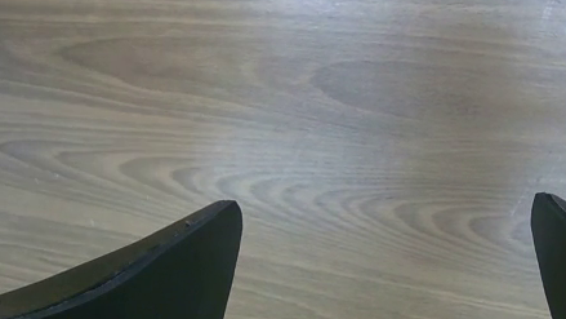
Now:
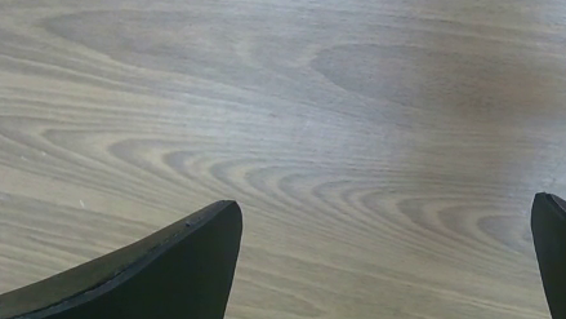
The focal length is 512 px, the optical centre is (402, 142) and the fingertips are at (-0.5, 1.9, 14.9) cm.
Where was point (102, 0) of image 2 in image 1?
[117, 29]
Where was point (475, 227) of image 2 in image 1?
[467, 229]
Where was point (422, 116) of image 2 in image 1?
[414, 126]
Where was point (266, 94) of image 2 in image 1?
[269, 111]
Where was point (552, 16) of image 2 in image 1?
[528, 30]
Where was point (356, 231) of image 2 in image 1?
[355, 237]
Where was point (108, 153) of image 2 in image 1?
[120, 172]
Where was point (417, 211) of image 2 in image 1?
[412, 215]
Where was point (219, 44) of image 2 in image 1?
[226, 66]
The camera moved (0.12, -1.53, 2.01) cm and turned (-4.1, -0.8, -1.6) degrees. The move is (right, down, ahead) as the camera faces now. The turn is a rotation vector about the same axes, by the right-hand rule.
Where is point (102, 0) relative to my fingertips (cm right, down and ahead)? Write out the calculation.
Same point in image 1: (117, 29)
Lens distortion: small
With the camera's turn undone = (117, 29) rotated by (4.1, 0.8, 1.6) degrees = (125, -17)
Disparity in x = 125 − 102 = 23 px
Pixels from centre = 125 − 402 = -277 px
Depth = (focal length × move right − pixels from centre × move ahead) / disparity = (512 × 0.12 − (-277) × 2.01) / 23 = (61.44 − (-556.77)) / 23 = 618.21 / 23 = 26.9 cm
Right of the camera ≈ -16.0 cm
Down from the camera ≈ -7.5 cm
From the fingertips = (right, down, depth) − fingertips = (-16.0, -7.5, 26.9) − (-0.5, 1.9, 14.9) = (-15.5, -9.4, 12.0) cm
Between the fingers? no
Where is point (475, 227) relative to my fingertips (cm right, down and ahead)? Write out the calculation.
Same point in image 1: (467, 229)
Lens distortion: small
With the camera's turn undone = (467, 229) rotated by (4.1, 0.8, 1.6) degrees = (472, 194)
Disparity in y = 194 − 227 = -33 px
Pixels from centre = 194 − 142 = 52 px
Depth = (focal length × move down − pixels from centre × move ahead) / disparity = (512 × (-1.53) − 52 × 2.01) / (-33) = (-783.36 − 104.52) / (-33) = -887.88 / (-33) = 26.9 cm
Right of the camera = (x − centre x) × depth / focal length = (475 − 402) × 26.9 / 512 = 3.8 cm
Down from the camera = (y − centre y) × depth / focal length = (227 − 142) × 26.9 / 512 = 4.5 cm
From the fingertips = (right, down, depth) − fingertips = (3.8, 4.5, 26.9) − (-0.5, 1.9, 14.9) = (4.3, 2.6, 12.0) cm
Between the fingers? no
